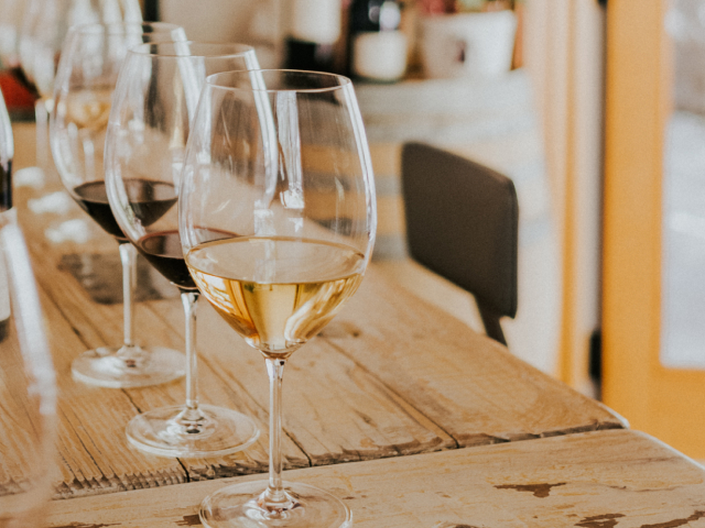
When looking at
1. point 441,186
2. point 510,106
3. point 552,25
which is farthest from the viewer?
point 552,25

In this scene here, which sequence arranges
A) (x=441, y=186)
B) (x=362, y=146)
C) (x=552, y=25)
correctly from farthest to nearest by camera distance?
(x=552, y=25) → (x=441, y=186) → (x=362, y=146)

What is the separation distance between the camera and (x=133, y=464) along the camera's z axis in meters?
0.66

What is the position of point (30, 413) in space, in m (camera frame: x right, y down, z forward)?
(-0.09, 0.04, 0.35)

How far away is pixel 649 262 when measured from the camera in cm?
252

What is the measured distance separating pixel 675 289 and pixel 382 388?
1.98 meters

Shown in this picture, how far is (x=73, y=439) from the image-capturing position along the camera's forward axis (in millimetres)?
699

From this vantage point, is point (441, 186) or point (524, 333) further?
point (524, 333)

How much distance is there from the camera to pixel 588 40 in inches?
98.2

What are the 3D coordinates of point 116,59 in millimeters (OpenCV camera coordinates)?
(-167, -144, 842)

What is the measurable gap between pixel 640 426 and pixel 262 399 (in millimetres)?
1946

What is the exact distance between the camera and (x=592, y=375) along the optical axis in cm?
266

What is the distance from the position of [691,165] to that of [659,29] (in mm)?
311

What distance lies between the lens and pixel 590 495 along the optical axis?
639mm

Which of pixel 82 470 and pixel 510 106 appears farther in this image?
pixel 510 106

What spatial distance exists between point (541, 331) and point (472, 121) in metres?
0.41

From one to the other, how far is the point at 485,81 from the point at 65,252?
1088 mm

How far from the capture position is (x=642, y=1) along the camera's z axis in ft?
7.91

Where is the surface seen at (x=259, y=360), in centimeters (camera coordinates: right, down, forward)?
(-7, 7, 85)

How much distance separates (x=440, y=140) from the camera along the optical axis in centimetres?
200

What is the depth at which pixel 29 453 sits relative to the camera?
0.34m

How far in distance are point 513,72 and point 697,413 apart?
88cm

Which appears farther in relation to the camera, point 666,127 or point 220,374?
point 666,127
